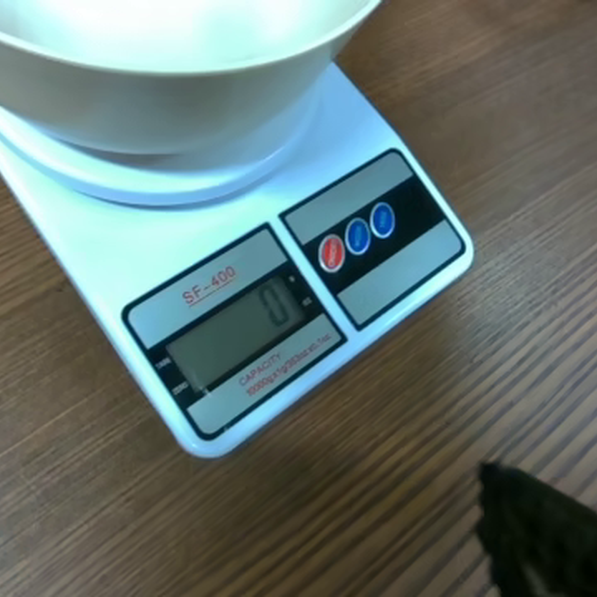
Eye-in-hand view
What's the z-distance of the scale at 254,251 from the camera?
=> 208 millimetres
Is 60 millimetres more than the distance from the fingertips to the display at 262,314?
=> no
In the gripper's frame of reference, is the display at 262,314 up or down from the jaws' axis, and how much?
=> 22 millimetres down
